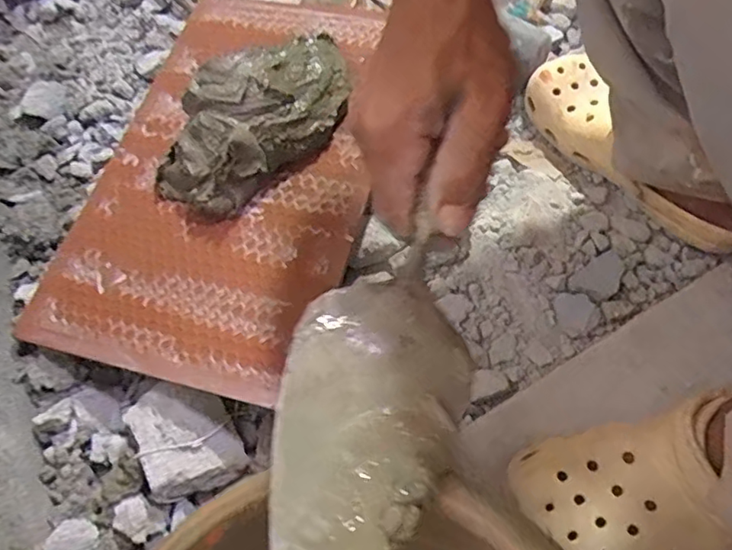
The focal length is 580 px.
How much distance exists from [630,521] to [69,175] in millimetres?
599

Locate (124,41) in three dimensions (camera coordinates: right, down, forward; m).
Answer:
(-0.280, -0.271, 0.666)

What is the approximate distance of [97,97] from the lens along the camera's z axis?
626mm

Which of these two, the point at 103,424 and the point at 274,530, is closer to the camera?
the point at 274,530

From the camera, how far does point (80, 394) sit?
0.47m

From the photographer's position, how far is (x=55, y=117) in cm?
61.9

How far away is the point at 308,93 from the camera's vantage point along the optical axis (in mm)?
486

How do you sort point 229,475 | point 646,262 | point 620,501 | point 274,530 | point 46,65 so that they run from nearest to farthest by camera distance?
point 274,530
point 620,501
point 229,475
point 646,262
point 46,65

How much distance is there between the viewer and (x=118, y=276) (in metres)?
0.47

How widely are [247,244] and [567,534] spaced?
0.32m

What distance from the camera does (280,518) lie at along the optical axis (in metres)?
0.24

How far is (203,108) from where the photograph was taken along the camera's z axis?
0.47 meters

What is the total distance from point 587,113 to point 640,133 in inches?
3.65

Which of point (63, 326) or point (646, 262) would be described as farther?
point (646, 262)

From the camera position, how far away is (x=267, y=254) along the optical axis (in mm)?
468

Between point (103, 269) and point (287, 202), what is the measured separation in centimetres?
16.3

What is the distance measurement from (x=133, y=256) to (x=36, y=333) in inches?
3.69

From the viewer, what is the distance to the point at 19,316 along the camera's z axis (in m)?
0.49

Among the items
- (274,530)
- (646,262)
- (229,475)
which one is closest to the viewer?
(274,530)

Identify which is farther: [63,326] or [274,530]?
[63,326]

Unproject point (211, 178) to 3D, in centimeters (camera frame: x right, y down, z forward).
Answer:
(-12.5, -7.9, 46.7)

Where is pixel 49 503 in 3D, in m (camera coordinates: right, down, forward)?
(-0.233, 0.168, 0.427)

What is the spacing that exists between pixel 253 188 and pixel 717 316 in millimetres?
399
